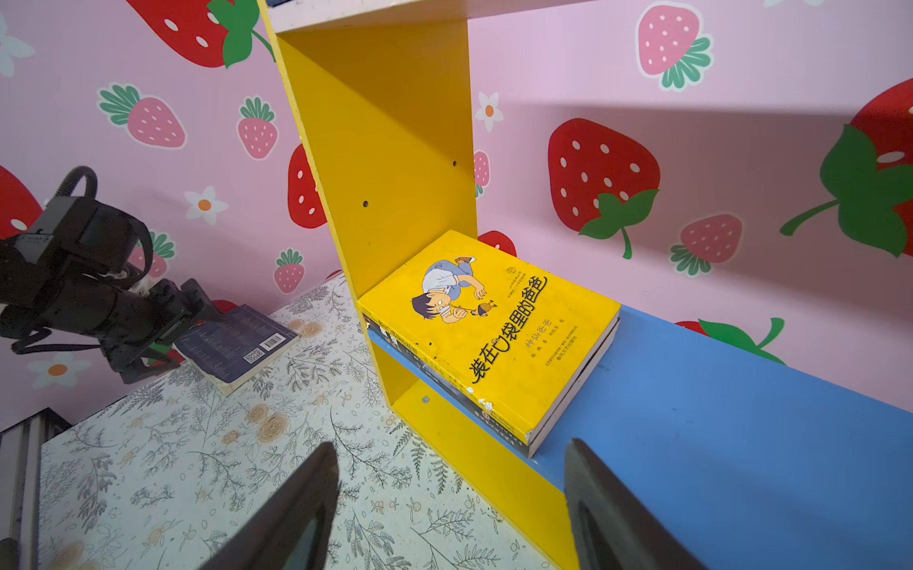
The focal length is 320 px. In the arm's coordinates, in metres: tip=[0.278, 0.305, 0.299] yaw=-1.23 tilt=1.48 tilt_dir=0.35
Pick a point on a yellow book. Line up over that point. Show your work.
Yellow book: at (493, 326)
Going straight down, the gripper lands: below the picture
Gap right in the picture ≈ 0.031 m
Gap up in the picture ≈ 0.162 m
Picture right, in the arm's axes = (cos(yaw), sin(yaw)) = (cos(-1.23), sin(-1.23)) = (0.334, -0.942)
Picture up, in the arm's axes = (-sin(yaw), cos(yaw)) = (0.942, 0.334)
Move = gap right * picture right + gap up * picture up = 0.031 * (0.334, -0.942) + 0.162 * (0.942, 0.334) = (0.163, 0.025) m
Target = tip + move = (0.278, 0.305) + (0.163, 0.025) = (0.441, 0.330) m
Distance to move = sqrt(0.163^2 + 0.025^2) = 0.165 m
Already lined up (within 0.02 m)? 0.165 >= 0.02, so no
